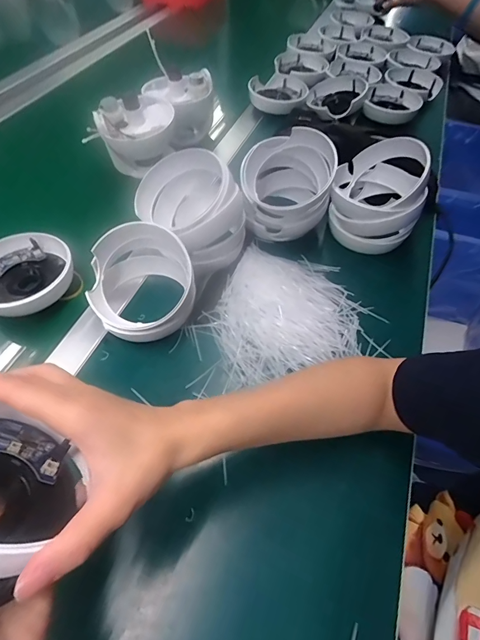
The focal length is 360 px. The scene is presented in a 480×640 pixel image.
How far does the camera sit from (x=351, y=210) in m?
0.46

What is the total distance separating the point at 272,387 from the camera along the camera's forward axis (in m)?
0.29

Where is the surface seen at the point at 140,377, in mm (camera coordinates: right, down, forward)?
(-107, 62, 387)

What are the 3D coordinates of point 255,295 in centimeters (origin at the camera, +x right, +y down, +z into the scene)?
(1.9, -3.0, 44.7)

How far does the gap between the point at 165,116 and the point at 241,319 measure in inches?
14.30

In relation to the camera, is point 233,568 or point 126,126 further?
point 126,126

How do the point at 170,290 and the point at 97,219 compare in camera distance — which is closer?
the point at 170,290

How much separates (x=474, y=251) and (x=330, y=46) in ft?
1.94

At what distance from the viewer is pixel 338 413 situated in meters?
0.30

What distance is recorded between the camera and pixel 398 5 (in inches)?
38.19

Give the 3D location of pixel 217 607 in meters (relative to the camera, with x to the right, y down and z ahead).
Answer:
(-0.018, 0.227, 0.284)

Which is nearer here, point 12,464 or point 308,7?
point 12,464

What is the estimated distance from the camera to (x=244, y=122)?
0.76 m

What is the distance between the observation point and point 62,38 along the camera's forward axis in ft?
3.95

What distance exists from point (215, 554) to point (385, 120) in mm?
755

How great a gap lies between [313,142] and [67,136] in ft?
1.46

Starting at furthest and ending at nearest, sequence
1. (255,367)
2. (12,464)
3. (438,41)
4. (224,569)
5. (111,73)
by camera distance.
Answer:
(438,41), (111,73), (255,367), (224,569), (12,464)

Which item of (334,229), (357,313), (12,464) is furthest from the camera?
(334,229)

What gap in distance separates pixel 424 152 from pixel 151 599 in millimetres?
543

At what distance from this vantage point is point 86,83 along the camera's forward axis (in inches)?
24.51

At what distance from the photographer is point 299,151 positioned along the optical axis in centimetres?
49.8

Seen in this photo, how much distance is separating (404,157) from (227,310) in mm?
320

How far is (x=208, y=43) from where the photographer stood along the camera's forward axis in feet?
4.32
